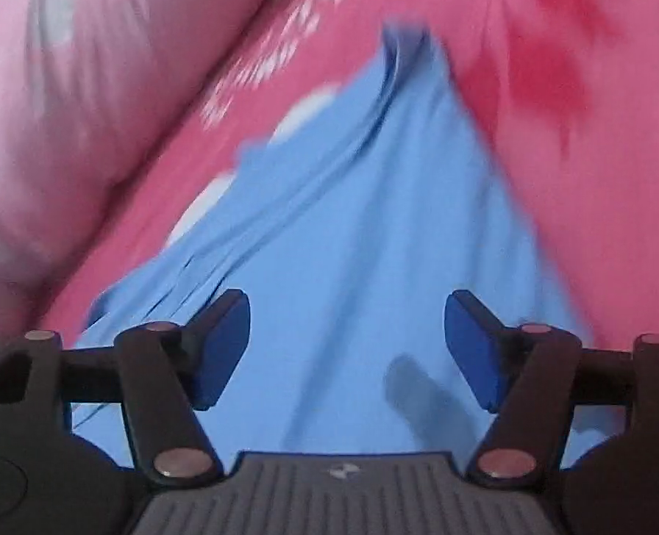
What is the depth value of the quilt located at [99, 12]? Depth: 15.9 inches.
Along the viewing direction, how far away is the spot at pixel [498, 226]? Approximately 7.8 inches.
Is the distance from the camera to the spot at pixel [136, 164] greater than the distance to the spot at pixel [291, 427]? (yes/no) Yes
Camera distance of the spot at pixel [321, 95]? 12.9 inches, roughly.
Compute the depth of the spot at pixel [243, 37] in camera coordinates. The spot at pixel [243, 37] sits about 18.2 inches away.
